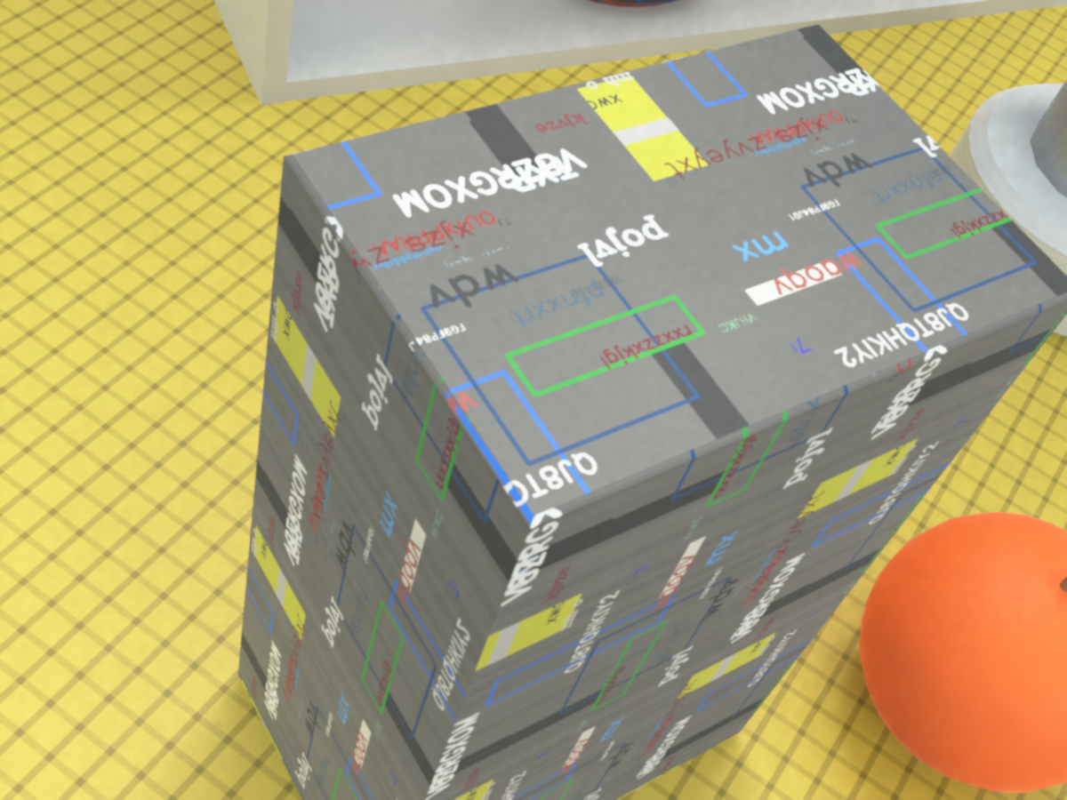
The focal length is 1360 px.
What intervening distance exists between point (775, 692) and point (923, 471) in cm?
11.3

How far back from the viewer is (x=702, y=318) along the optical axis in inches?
6.83

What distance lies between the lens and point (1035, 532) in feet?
0.964

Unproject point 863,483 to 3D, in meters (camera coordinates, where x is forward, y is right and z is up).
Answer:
(0.207, 0.050, -0.013)

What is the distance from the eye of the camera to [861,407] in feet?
0.588

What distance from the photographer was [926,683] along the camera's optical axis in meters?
0.284

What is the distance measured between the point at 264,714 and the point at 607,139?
0.502ft

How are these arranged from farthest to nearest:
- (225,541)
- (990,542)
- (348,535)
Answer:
(225,541) > (990,542) > (348,535)

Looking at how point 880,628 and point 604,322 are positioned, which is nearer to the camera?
point 604,322

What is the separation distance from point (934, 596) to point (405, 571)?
0.144m

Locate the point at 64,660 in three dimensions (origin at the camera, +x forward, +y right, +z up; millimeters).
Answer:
(288, -99, -55)

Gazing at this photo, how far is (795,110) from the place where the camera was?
20.4 cm

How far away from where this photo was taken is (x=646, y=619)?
0.658ft

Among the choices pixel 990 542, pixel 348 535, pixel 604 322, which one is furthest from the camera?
pixel 990 542

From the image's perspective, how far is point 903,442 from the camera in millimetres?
202

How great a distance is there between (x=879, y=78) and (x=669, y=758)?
0.282m

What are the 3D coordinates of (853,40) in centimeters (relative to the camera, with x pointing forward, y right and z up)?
(48.8, 11.4, 12.9)

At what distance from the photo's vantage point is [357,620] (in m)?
0.212

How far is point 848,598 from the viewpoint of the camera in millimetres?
339

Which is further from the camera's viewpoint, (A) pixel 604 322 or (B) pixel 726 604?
(B) pixel 726 604

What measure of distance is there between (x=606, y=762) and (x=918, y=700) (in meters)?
0.072

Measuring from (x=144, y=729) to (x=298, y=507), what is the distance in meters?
0.092
